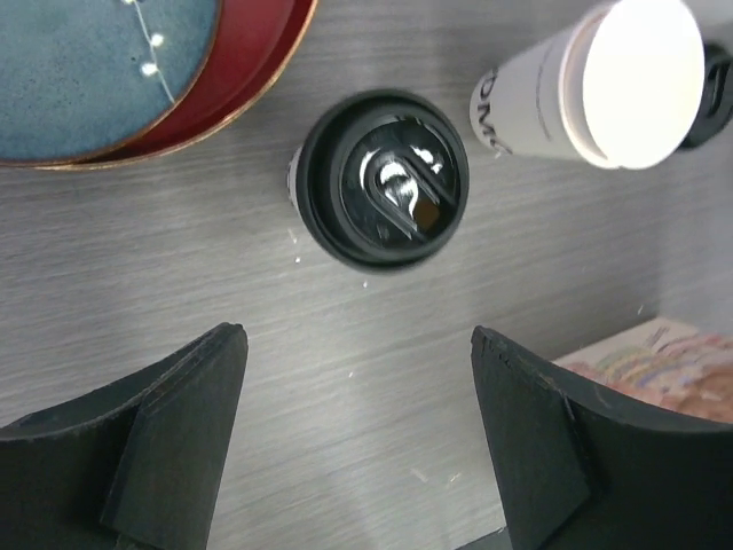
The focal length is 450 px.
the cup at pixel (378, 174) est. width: 8.5 centimetres
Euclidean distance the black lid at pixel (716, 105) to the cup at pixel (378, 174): 35.4 centimetres
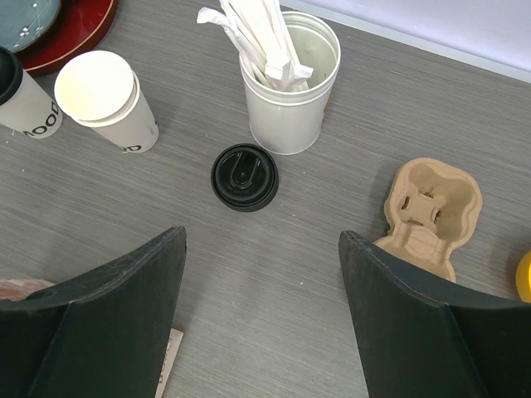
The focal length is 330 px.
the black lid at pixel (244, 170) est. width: 8.7 centimetres
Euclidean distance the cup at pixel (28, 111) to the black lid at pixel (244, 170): 29.4 centimetres
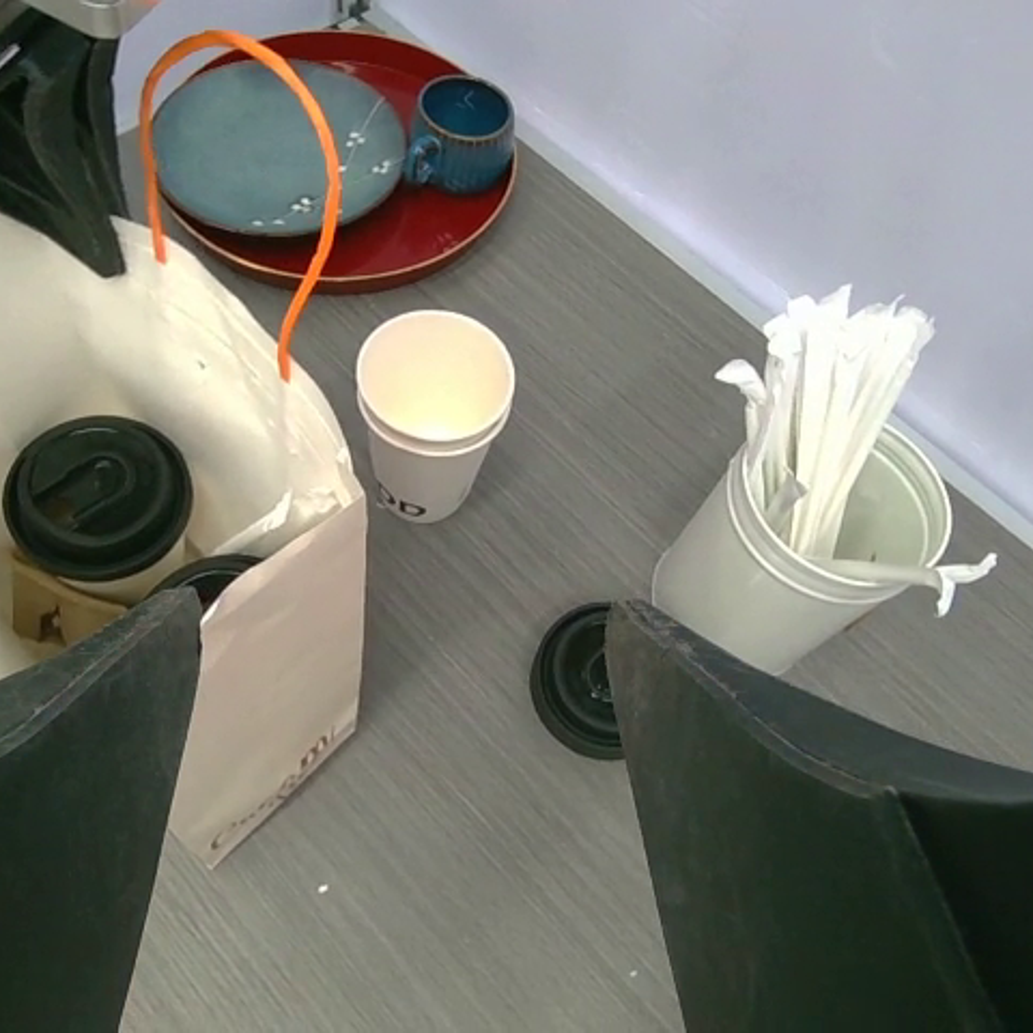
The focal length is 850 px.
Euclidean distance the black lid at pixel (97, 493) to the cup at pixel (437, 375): 19.0 centimetres
